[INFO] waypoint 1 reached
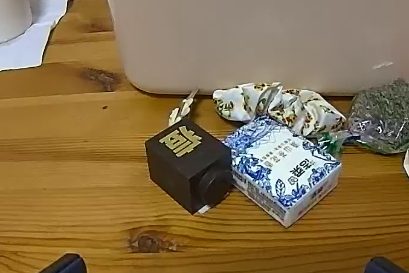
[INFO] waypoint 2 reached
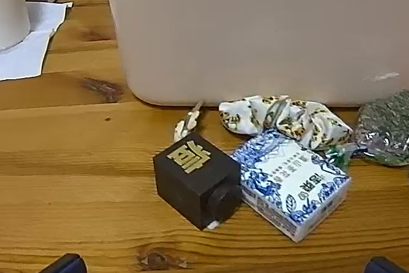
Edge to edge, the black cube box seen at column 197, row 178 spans 5.3cm.
